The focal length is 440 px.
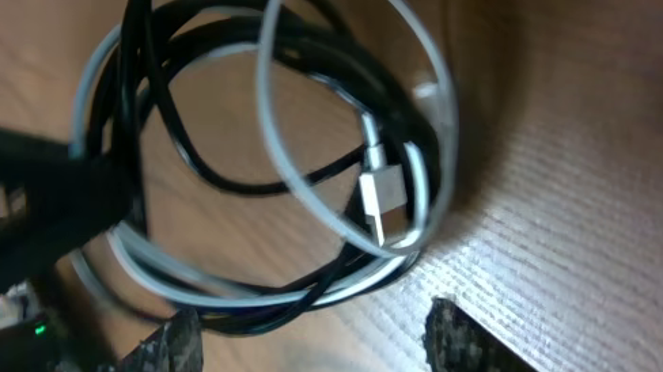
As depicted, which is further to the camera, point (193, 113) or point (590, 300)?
point (193, 113)

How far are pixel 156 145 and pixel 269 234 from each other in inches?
4.95

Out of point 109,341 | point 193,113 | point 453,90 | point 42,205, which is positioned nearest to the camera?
point 42,205

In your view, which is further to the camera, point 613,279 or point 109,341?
point 109,341

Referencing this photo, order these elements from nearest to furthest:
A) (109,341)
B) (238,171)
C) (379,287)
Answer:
(379,287) → (238,171) → (109,341)

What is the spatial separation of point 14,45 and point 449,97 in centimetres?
52.5

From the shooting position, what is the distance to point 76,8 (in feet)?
1.24

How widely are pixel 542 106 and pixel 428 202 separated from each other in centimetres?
5.3

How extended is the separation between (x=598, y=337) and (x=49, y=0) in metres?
0.51

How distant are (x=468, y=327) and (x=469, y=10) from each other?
132 mm

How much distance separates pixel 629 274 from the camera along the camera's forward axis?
0.483ft

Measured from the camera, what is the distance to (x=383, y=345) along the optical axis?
20.7 cm

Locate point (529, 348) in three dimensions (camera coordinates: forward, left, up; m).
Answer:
(0.168, -0.073, -0.061)

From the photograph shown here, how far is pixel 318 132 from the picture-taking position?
0.725ft

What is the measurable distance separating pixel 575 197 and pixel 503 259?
3.4 cm

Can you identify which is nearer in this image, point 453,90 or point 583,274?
point 583,274

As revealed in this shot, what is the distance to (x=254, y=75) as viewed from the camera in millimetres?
245

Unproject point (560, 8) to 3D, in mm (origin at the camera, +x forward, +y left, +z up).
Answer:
(153, -77, 60)

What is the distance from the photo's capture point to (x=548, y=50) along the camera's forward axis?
15.7 centimetres

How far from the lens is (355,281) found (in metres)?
0.16

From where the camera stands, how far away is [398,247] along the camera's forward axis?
5.84 inches

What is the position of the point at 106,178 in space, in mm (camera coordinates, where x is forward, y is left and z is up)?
(119, 63, 2)

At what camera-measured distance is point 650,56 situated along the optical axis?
0.459 ft
